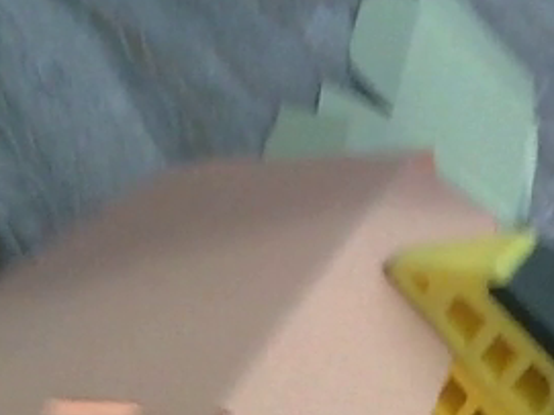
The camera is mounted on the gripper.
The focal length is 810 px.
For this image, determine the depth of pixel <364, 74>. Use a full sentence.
Looking through the camera, pixel <364, 74> is about 49.6 centimeters away.
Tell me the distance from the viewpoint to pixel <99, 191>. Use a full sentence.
The camera depth at pixel <99, 191> is 36.4 centimeters.
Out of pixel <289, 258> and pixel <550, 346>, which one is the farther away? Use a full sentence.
Of pixel <289, 258> and pixel <550, 346>, the one sitting further away is pixel <289, 258>.
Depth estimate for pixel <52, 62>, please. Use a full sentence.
From the lens, pixel <52, 62> is about 36.3 centimeters away.
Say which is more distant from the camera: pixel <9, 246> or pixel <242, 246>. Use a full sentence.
Of pixel <9, 246> and pixel <242, 246>, the camera is farther from pixel <9, 246>.
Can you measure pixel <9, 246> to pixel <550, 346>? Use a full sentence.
The segment joining pixel <9, 246> and pixel <550, 346> has a length of 22.9 centimeters.
